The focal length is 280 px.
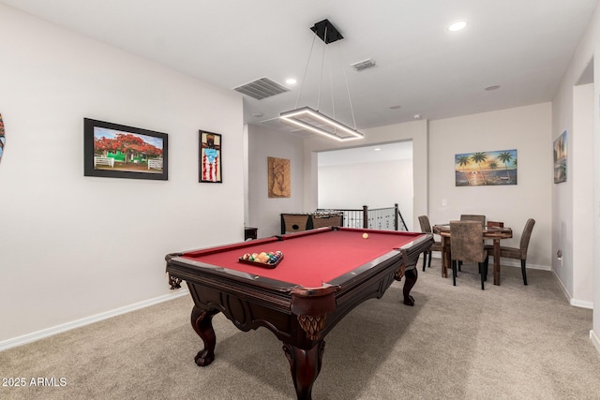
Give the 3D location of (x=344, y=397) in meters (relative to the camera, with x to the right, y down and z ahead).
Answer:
(0.27, 1.21, 1.71)

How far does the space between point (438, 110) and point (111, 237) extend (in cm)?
536

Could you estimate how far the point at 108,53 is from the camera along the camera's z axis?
9.62ft

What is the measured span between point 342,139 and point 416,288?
2236 millimetres

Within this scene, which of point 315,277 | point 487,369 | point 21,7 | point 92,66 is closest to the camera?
point 315,277

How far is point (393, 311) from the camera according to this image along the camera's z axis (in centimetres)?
297

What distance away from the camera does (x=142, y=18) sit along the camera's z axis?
2494mm

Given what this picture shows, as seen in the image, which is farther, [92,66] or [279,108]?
[279,108]

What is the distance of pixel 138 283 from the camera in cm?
319

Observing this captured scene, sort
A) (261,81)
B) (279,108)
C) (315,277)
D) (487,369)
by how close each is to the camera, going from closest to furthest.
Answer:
(315,277) → (487,369) → (261,81) → (279,108)

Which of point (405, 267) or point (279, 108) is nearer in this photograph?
point (405, 267)

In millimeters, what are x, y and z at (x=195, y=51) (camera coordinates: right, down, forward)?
(-1150, -1629, 3061)

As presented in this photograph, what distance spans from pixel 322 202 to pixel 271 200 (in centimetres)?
732

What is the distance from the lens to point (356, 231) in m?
3.77

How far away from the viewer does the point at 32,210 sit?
248 centimetres

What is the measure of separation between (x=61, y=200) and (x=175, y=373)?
1958 mm

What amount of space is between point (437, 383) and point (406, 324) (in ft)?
2.82

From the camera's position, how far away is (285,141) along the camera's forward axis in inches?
266

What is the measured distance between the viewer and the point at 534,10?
93.6 inches

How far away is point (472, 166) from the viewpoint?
17.5 feet

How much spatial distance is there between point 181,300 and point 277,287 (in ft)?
8.49

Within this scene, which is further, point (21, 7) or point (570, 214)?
point (570, 214)

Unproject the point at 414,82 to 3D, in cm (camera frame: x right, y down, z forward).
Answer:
(160, -163, 387)
